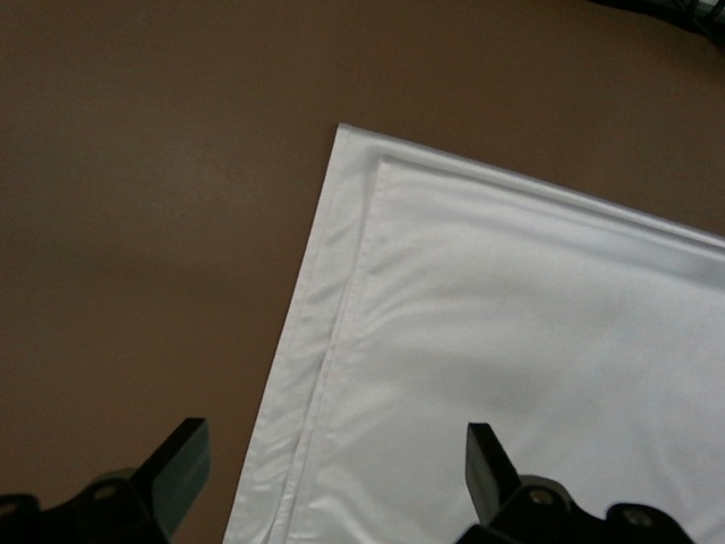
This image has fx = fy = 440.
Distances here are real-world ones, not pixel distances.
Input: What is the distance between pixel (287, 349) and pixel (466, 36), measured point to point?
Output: 30.6 cm.
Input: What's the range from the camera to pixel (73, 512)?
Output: 10.0 cm.
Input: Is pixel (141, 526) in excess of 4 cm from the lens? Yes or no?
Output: Yes.
